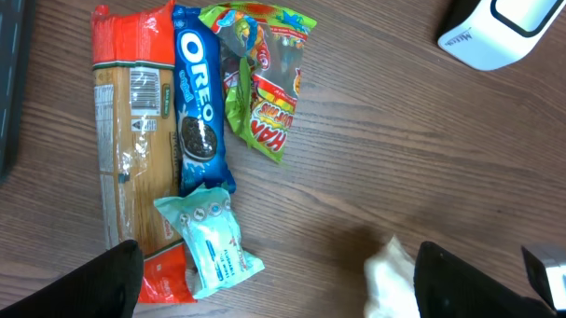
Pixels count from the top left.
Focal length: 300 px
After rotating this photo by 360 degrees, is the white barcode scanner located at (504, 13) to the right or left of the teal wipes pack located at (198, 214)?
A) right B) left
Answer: A
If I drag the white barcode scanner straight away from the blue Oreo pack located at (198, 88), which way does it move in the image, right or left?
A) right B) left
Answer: A
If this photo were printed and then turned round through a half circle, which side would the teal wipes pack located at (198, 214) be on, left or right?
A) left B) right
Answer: B
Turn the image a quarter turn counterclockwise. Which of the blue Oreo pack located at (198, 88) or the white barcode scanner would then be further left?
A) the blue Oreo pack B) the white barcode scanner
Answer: B
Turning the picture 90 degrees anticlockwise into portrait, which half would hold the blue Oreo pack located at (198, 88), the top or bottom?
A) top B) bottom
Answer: B
